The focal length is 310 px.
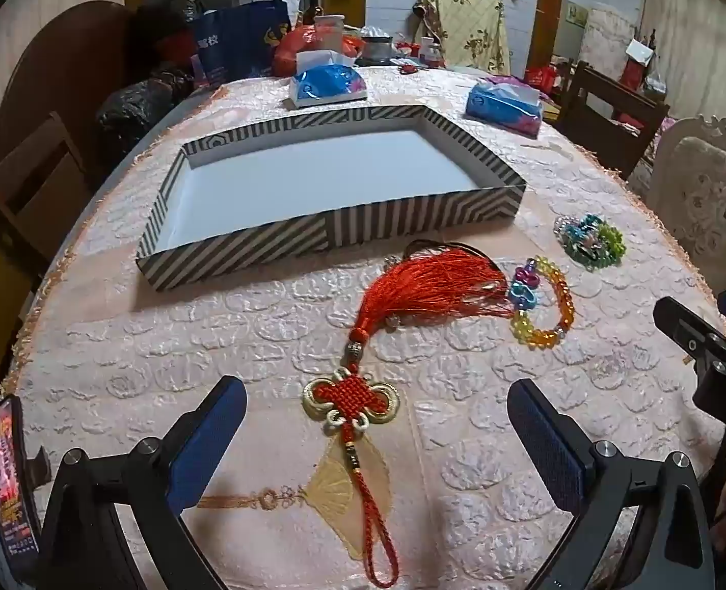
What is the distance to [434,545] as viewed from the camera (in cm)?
11.2

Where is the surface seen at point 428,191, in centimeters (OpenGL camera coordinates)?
(6.3, 10.0, -28.7)

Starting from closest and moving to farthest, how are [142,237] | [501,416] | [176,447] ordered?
1. [176,447]
2. [501,416]
3. [142,237]

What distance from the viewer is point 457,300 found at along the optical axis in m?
0.203

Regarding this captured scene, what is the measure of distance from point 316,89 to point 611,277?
1.727 feet

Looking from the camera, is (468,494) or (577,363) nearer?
(468,494)

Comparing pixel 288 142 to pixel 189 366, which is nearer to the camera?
pixel 189 366

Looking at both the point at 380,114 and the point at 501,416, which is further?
the point at 380,114

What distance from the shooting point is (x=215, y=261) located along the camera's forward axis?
0.687 ft

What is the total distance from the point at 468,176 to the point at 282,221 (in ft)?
0.700

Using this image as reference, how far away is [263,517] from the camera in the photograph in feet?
0.398

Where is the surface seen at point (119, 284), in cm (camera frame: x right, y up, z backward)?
(-21.9, 1.0, -21.9)

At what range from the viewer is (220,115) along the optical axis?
0.479 m

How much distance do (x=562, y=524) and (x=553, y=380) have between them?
0.298 feet

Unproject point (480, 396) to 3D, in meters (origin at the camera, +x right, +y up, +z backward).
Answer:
(0.067, -0.058, -0.163)

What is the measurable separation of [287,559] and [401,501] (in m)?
0.065

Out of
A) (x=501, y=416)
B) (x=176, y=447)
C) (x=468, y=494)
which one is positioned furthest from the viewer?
(x=501, y=416)

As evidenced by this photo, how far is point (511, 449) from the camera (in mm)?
141

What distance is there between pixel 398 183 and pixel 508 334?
0.184 m

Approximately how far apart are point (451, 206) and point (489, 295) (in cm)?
7.8

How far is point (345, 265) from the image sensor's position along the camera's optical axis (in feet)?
0.746

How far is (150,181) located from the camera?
334mm

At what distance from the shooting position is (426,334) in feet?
0.626
